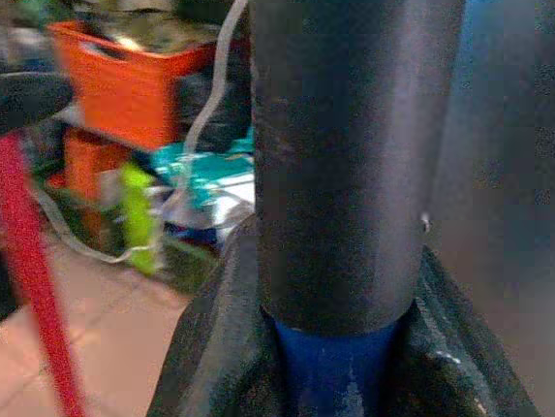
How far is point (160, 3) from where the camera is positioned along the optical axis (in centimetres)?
111.0

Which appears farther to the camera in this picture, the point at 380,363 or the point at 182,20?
the point at 182,20

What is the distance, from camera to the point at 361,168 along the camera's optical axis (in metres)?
0.050

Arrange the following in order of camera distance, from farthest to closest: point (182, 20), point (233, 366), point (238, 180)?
point (182, 20)
point (238, 180)
point (233, 366)

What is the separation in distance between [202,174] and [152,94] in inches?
7.46

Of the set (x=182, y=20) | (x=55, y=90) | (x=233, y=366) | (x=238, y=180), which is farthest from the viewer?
(x=182, y=20)

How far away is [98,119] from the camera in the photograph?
86.4 centimetres

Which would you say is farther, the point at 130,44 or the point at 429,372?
the point at 130,44

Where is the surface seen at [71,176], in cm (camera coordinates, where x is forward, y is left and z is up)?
(100.7, 52.7, 8.1)

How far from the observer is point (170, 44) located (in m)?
0.831

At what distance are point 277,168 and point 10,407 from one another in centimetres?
102.0

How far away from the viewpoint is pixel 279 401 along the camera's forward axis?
0.064m

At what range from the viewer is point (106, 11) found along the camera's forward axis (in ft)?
2.899

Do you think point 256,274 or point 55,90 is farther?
point 55,90

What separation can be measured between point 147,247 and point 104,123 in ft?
1.084

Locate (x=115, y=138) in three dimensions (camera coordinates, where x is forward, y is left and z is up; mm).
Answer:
(871, 359, 156)

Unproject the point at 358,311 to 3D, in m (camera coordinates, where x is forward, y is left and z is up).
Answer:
(0.056, -0.012, -0.015)

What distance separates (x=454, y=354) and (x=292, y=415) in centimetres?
3.0

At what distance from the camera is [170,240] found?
92.4 cm

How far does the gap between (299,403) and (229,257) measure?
2.7 cm

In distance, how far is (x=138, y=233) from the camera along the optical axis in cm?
102.4

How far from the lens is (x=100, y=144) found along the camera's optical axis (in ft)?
3.152
